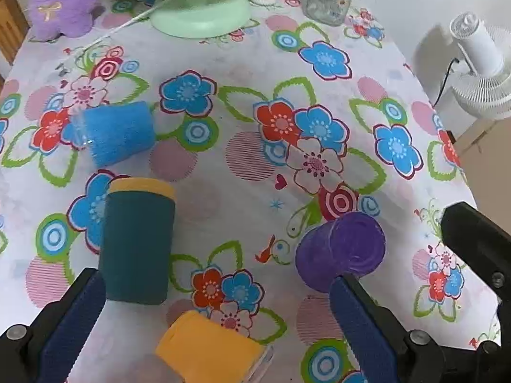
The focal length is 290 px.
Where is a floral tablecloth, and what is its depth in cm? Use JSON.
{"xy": [213, 57], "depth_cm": 40.0}
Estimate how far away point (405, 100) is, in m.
0.38
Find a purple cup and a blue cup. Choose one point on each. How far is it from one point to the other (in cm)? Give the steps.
Purple cup: pixel (342, 249), depth ≈ 20.9 cm
Blue cup: pixel (114, 134), depth ≈ 28.3 cm
Offset in the image plane ≈ 22.5 cm
Depth offset = 28.3 - 20.9 = 7.4 cm
Distance = √(offset in the image plane² + depth offset²) = √(22.5² + 7.4²) = 23.7 cm
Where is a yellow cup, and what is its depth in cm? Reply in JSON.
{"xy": [210, 356], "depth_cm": 20.2}
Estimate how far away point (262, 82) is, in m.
0.38
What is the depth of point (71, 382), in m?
0.23
